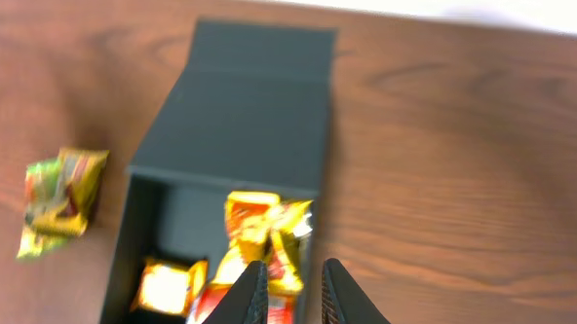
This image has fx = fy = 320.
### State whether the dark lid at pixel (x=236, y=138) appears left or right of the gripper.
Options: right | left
left

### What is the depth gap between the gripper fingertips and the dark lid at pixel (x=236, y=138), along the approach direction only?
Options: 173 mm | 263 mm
263 mm

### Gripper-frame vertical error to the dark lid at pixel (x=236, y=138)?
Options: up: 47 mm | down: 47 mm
down: 47 mm

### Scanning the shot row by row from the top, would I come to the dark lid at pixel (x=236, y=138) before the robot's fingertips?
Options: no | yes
yes

